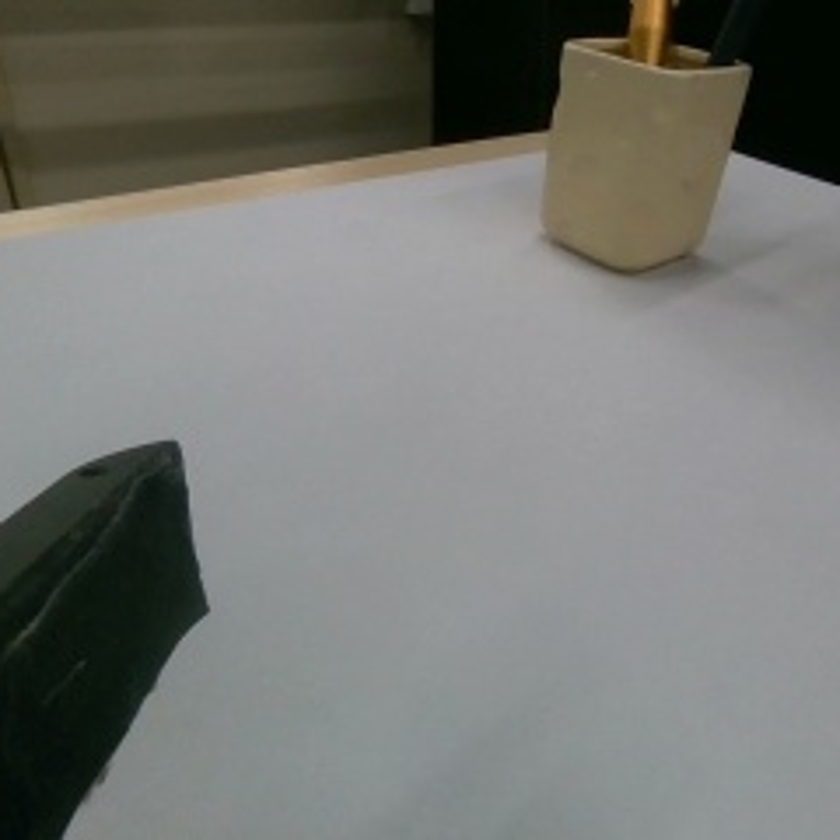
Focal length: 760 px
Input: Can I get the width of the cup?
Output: ~100mm
